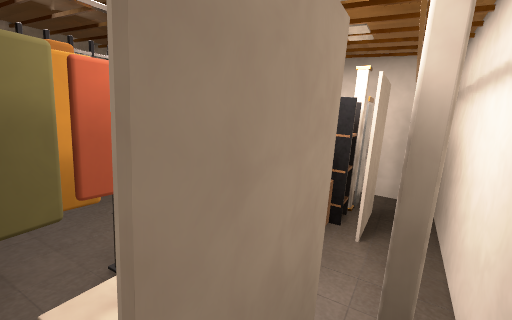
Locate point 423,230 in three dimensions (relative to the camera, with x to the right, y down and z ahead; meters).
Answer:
(1.089, 0.458, 1.740)

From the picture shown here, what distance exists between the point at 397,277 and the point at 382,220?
390.1 centimetres

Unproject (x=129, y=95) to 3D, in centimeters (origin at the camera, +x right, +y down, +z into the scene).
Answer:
(-24.4, -12.5, 51.7)

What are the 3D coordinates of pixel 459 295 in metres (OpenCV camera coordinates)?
(2.147, 1.430, 2.825)

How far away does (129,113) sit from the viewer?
52.4 centimetres

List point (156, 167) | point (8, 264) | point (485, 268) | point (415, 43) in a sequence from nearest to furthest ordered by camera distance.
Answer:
point (156, 167) < point (485, 268) < point (8, 264) < point (415, 43)

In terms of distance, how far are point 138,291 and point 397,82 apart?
735.3 cm

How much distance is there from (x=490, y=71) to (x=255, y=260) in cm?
369.0

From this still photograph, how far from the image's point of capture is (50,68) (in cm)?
153.2

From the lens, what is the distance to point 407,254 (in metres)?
1.807

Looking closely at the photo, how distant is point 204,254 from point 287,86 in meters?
0.737

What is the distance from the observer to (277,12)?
964mm

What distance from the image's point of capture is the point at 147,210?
1.946ft

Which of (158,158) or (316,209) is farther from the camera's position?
(316,209)

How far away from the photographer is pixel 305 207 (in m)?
1.604

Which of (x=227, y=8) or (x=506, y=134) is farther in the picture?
(x=506, y=134)

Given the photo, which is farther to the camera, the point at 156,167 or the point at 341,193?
the point at 341,193

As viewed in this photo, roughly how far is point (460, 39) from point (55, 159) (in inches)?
97.38

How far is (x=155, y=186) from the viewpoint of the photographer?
603 mm

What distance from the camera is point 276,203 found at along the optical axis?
1.214m

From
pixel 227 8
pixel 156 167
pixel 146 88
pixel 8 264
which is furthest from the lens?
pixel 8 264

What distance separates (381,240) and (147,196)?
4.763m

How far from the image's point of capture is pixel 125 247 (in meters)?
0.590
